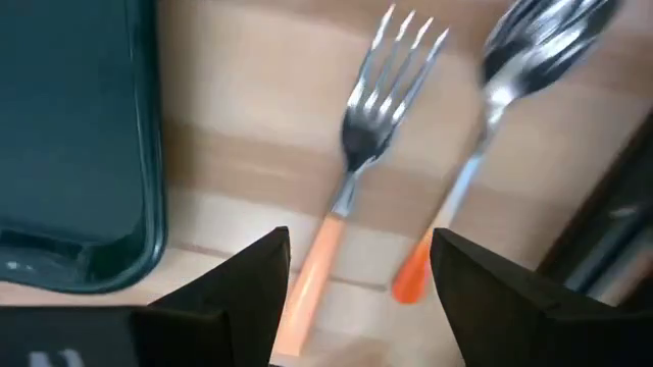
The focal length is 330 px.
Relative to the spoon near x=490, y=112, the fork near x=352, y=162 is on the left in the image.
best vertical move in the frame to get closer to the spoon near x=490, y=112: up
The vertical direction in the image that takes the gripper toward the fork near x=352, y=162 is up.
